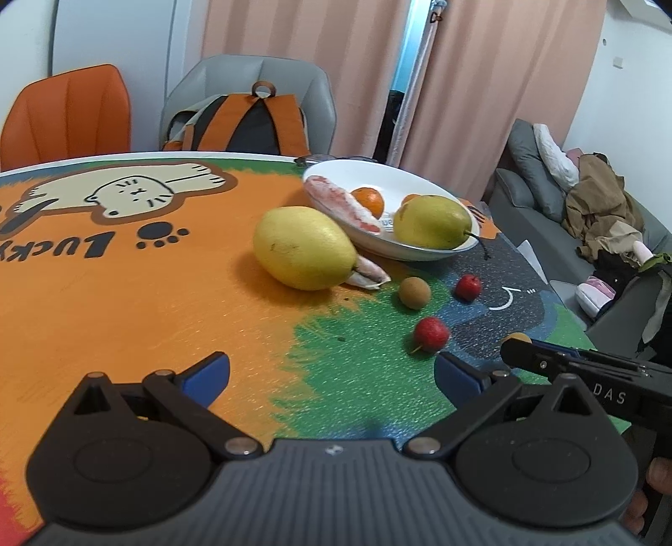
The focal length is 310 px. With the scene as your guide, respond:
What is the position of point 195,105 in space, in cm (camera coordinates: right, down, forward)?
(-35.5, -45.0, 65.7)

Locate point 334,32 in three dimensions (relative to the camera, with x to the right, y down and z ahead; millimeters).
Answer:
(7, -1148, 1119)

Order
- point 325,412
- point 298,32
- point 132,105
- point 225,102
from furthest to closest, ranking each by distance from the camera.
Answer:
point 298,32 > point 132,105 > point 225,102 > point 325,412

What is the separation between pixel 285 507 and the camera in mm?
43

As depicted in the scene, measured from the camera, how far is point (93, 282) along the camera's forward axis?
0.201 m

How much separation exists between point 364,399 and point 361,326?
0.061m

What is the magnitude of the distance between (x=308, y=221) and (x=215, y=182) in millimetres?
215

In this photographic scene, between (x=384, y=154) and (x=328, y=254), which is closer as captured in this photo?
(x=328, y=254)

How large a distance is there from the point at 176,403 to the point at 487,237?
0.438m

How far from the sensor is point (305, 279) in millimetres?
219

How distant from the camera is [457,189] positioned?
1.846m

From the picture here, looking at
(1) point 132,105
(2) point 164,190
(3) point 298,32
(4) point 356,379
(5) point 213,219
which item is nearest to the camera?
(4) point 356,379

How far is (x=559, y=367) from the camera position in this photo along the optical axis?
14.8 cm

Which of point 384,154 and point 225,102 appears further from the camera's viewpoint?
point 384,154

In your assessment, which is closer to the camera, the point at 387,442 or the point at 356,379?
the point at 387,442

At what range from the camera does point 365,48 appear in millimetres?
1191

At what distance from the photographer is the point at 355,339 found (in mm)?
220

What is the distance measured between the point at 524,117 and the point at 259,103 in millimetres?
1878

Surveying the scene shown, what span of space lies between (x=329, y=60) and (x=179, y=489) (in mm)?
1584

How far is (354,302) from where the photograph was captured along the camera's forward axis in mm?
250

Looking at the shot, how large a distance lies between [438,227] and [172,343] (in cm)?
23.1

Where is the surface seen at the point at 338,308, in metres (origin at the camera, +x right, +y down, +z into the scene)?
(0.004, 0.022, 0.241)

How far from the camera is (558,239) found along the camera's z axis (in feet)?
4.721
